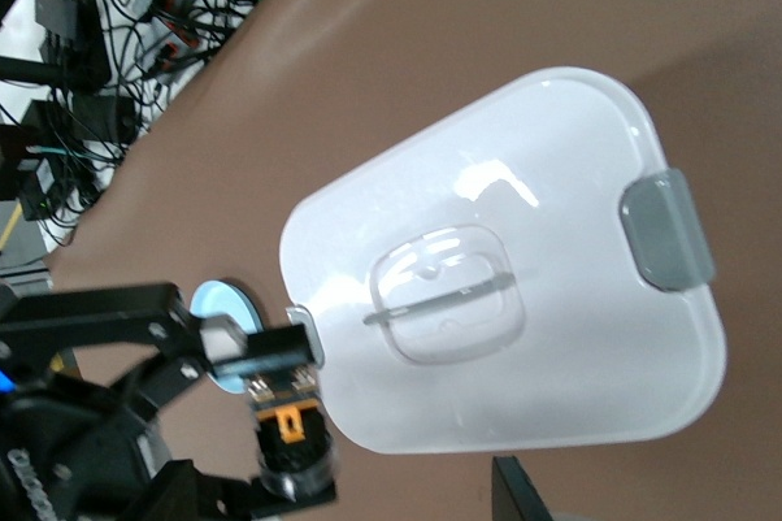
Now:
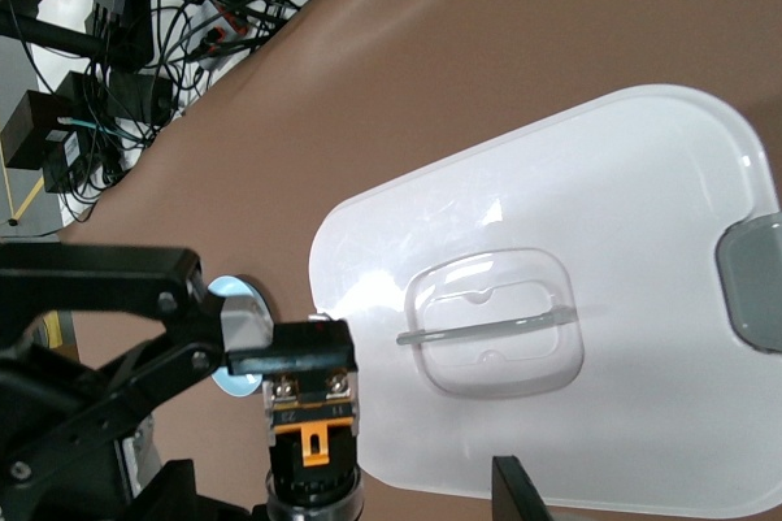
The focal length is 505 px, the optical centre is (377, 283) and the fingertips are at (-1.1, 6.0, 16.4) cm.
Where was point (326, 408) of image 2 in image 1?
[295, 395]
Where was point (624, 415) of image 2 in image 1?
[563, 361]
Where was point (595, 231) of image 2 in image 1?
[521, 204]
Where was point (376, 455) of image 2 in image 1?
[360, 426]
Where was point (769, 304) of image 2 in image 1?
[665, 249]
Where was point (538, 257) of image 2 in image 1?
[476, 232]
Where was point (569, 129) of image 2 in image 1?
[489, 114]
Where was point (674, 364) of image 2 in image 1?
[598, 311]
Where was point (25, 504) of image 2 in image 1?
[68, 496]
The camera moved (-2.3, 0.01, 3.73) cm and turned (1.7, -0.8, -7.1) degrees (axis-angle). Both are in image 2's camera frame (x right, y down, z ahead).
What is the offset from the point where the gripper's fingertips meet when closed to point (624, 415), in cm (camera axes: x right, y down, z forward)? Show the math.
Same point in image 1: (563, 361)
Lens distortion: small
With the camera's turn undone = (563, 361) rotated by (-1.7, 0.8, 7.1) degrees = (560, 400)
Parallax in x = 560 - 624 = -64 px
Pixels from centre = 560 - 377 = 183 px
Depth = (focal length · move right - pixels from centre · move ahead) / parallax = (505 · (-2.3) - 183 · 3.73) / (-64) = (-1161.5 - 682.59) / (-64) = -1844.09 / (-64) = 28.8 cm
Right of the camera = (x - centre x) · depth / focal length = (624 - 377) · 28.8 / 505 = 14.1 cm
Down from the camera = (y - centre y) · depth / focal length = (415 - 283) · 28.8 / 505 = 7.5 cm
Offset = (right, down, depth) - fingertips = (14.1, 7.5, 28.8) - (-1.1, 6.0, 16.4) = (15.2, 1.5, 12.4) cm
Would closing now pinch that exact spot? no
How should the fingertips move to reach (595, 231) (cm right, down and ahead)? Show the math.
Same point in image 1: (521, 204)
Lens distortion: small
With the camera's turn undone = (521, 204) rotated by (-1.7, 0.8, 7.1) degrees = (536, 238)
Parallax in x = 536 - 595 = -59 px
Pixels from centre = 536 - 377 = 159 px
Depth = (focal length · move right - pixels from centre · move ahead) / parallax = (505 · (-2.3) - 159 · 3.73) / (-59) = (-1161.5 - 593.07) / (-59) = -1754.57 / (-59) = 29.7 cm
Right of the camera ≈ 13.0 cm
Down from the camera ≈ -3.1 cm
Offset = (right, down, depth) - fingertips = (13.0, -3.1, 29.7) - (-1.1, 6.0, 16.4) = (14.1, -9.1, 13.3) cm
Would closing now pinch that exact spot? no
